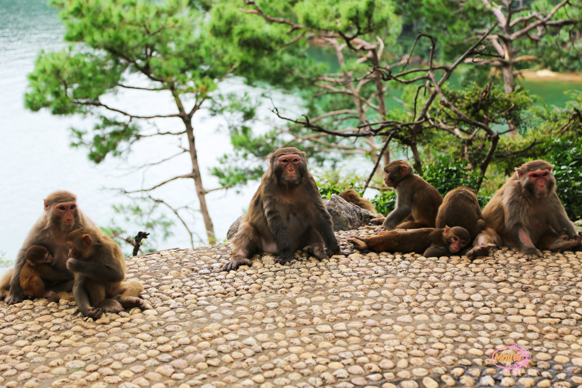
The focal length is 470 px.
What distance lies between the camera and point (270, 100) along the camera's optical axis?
1706 cm

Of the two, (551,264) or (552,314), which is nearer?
(552,314)

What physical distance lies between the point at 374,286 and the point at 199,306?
1489mm

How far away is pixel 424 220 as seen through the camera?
5281mm

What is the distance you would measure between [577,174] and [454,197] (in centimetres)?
270

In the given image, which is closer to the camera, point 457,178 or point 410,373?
point 410,373

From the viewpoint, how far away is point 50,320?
3705mm

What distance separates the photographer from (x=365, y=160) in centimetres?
1572

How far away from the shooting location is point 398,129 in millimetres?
7062

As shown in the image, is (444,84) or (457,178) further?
(444,84)

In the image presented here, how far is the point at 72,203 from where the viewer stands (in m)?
3.83

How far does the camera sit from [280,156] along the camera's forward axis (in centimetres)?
440

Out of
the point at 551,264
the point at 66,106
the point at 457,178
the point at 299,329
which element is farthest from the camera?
the point at 66,106

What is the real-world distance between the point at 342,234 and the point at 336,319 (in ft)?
7.40

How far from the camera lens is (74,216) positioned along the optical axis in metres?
3.88

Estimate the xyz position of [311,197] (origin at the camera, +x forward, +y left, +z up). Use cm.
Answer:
(462, -20, -3)

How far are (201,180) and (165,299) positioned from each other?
315 inches

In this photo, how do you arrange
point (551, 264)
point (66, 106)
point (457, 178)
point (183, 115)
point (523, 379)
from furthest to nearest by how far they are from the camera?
point (183, 115) → point (66, 106) → point (457, 178) → point (551, 264) → point (523, 379)

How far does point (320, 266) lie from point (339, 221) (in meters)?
1.50

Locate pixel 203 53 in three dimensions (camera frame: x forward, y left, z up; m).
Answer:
(10.27, 1.92, 3.07)

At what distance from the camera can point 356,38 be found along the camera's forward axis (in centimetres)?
1197

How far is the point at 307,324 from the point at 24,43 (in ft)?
63.1

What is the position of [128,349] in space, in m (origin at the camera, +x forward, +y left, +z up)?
(3.20, 1.11, -1.06)
